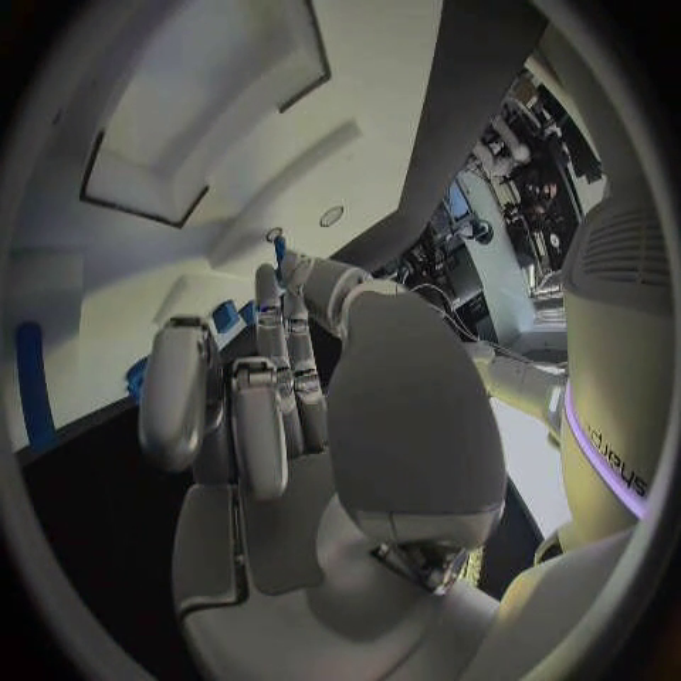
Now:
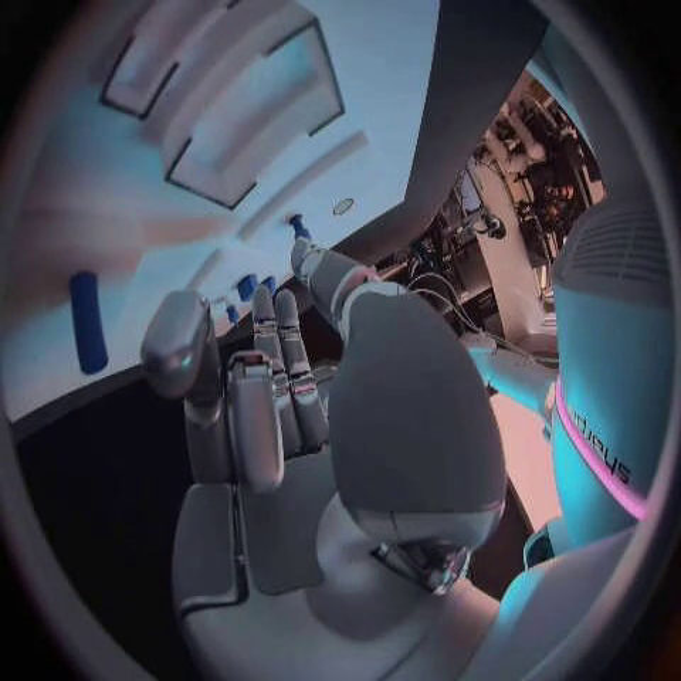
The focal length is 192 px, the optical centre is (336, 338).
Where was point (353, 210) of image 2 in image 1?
[343, 221]
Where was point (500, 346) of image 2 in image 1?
[498, 354]
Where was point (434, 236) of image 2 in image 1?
[425, 244]
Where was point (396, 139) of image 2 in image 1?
[393, 133]
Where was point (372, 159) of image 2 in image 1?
[365, 158]
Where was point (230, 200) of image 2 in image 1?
[178, 215]
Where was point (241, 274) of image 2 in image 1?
[215, 302]
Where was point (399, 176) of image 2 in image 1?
[394, 180]
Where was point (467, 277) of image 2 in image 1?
[458, 283]
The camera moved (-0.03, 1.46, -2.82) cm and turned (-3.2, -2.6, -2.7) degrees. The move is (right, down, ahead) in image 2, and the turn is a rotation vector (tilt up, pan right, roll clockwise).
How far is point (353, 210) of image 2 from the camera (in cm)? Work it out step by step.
In image 1: (343, 221)
Lens distortion: too large to triangulate
Depth ≈ 19.5 cm
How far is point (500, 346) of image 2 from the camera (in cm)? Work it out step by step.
In image 1: (498, 354)
Lens distortion: too large to triangulate
Depth ≈ 40.8 cm
